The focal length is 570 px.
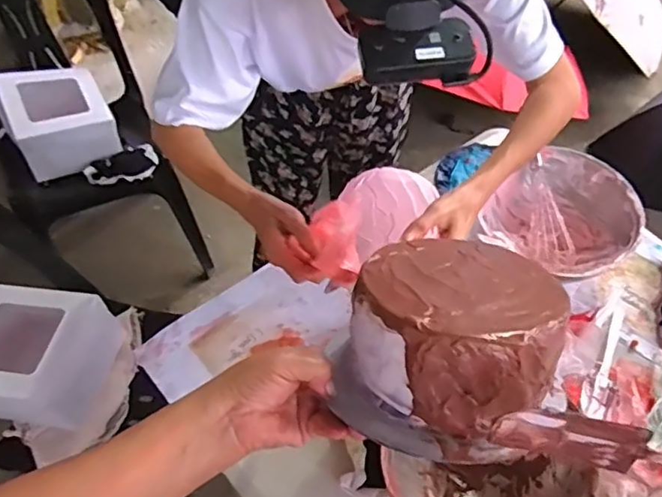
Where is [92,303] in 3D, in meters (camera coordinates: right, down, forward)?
(-0.436, 0.108, 1.090)

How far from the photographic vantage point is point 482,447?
1.234ft

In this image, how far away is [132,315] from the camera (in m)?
1.258

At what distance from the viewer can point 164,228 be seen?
1.994 m

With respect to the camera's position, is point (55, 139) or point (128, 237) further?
point (128, 237)

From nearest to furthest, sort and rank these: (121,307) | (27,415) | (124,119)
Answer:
(27,415)
(121,307)
(124,119)

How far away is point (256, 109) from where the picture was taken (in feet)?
3.533

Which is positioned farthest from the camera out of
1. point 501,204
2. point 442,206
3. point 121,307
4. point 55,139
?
point 55,139

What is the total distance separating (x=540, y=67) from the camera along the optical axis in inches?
29.52

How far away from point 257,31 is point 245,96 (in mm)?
87

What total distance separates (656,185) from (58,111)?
1765mm

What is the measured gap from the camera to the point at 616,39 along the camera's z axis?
2.127 m

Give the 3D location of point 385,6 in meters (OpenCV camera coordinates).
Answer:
(0.051, -0.212, 0.536)

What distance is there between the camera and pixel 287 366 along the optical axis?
0.417 metres

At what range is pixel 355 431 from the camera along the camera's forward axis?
398 mm

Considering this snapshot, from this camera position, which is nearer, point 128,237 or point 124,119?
point 124,119

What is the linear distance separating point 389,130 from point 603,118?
167.9 cm

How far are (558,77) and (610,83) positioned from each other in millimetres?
2015

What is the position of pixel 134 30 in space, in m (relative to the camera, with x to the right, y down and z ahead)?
(-0.741, -0.821, 2.401)

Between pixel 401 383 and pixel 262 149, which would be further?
pixel 262 149

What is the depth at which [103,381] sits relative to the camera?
45.27 inches

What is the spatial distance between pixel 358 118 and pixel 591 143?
1570 millimetres

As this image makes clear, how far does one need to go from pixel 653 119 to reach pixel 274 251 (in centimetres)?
184.6
